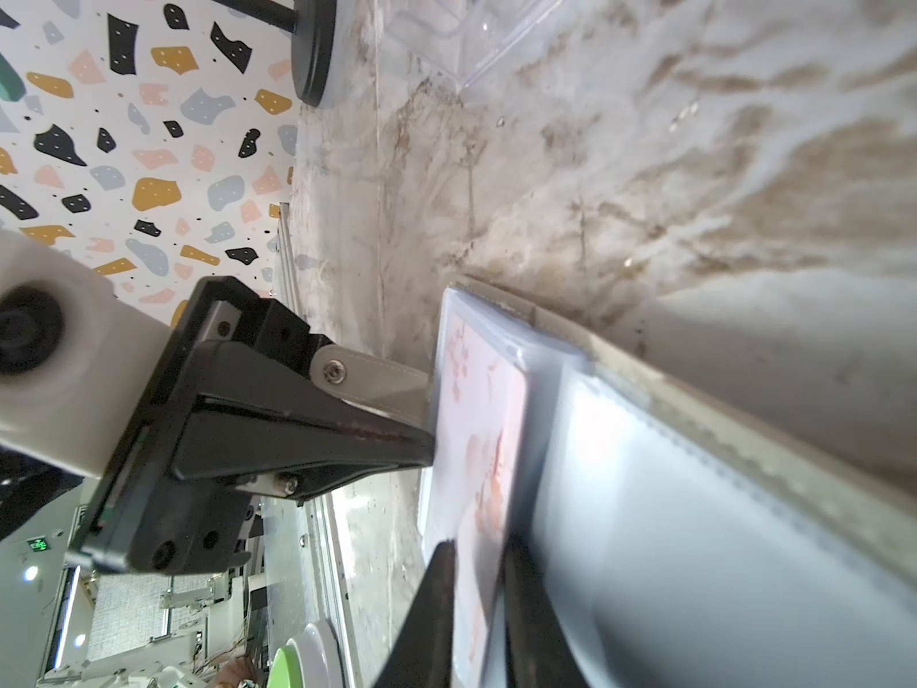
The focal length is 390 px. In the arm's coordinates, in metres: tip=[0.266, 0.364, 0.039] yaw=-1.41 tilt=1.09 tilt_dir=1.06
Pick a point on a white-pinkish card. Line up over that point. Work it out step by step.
White-pinkish card: pixel (484, 385)
Going straight down, the gripper lands at: (481, 561)
Offset right in the image ≈ 0.003 m
Offset up in the image ≈ 0.040 m
Image right, in the arm's axes = (cos(yaw), sin(yaw)) = (cos(-1.41), sin(-1.41)) = (0.160, -0.987)
Image up, in the arm's axes = (-sin(yaw), cos(yaw)) = (0.987, 0.160)
Move = offset right × image right + offset up × image up = 0.003 × (0.160, -0.987) + 0.040 × (0.987, 0.160) = (0.040, 0.003) m
Goal = tip + move = (0.266, 0.364) + (0.040, 0.003) = (0.306, 0.367) m
Length of the move = √(0.040² + 0.003²) = 0.040 m
Already lined up (within 0.02 m)? 0.040 ≥ 0.02, so no
